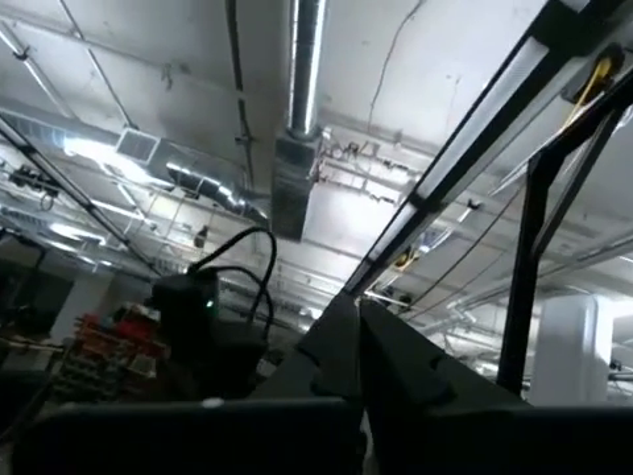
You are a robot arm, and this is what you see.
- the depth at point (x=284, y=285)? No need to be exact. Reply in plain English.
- It's roughly 495cm from the lens.
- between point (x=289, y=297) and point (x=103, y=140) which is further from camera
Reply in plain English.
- The more distant is point (x=289, y=297).
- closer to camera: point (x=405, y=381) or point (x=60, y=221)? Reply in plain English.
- Point (x=405, y=381) sits closer.
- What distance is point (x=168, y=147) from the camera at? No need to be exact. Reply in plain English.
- Somewhere near 357cm.
